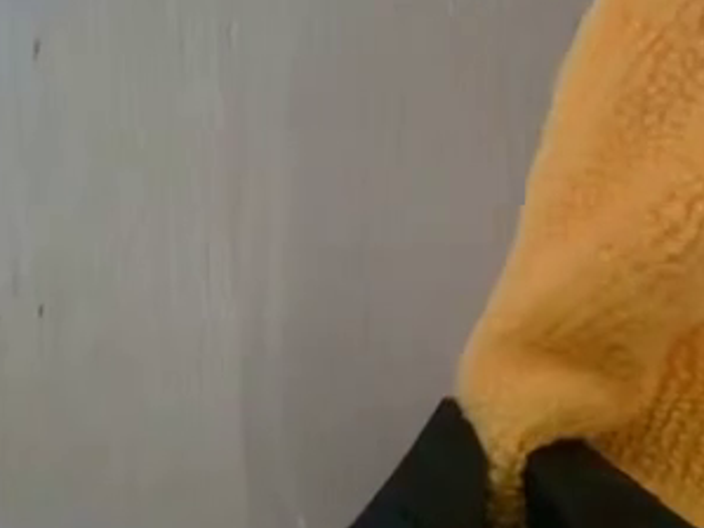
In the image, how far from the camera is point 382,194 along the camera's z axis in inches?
4.38

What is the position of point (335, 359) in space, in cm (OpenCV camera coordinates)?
(-0.2, 1.4, 10.9)

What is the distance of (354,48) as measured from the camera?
0.116m

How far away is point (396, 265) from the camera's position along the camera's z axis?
0.109 meters

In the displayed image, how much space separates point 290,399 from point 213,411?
12mm

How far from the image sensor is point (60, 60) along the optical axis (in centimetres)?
13.2

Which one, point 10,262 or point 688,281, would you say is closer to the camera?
point 688,281

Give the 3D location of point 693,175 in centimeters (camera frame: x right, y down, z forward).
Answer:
(4.6, -1.2, 10.1)

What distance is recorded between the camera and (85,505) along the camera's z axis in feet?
0.386

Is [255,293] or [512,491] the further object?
[255,293]

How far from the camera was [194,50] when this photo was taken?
0.124m

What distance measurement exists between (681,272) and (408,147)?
0.042 m

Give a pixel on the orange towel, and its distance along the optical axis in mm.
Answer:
(512,413), 89 mm

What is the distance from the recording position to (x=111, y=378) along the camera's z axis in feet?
0.393

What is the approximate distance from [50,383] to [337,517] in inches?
2.01

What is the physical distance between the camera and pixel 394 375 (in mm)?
106

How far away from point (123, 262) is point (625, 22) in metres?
0.082

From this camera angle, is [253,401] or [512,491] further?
[253,401]
